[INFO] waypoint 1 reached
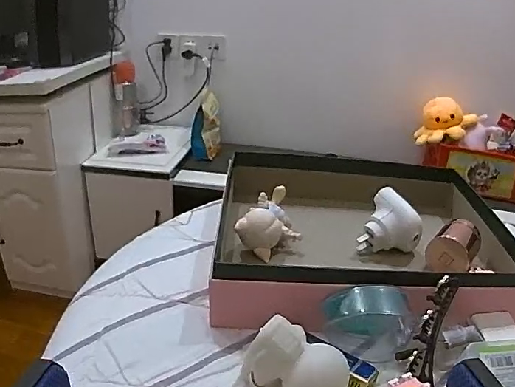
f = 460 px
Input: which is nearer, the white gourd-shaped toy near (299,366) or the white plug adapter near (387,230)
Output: white gourd-shaped toy
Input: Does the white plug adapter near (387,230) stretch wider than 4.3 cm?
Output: Yes
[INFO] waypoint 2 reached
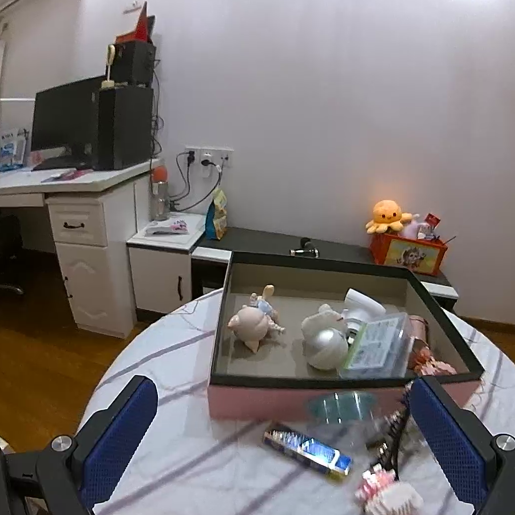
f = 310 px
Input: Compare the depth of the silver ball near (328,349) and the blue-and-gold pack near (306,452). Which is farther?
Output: silver ball
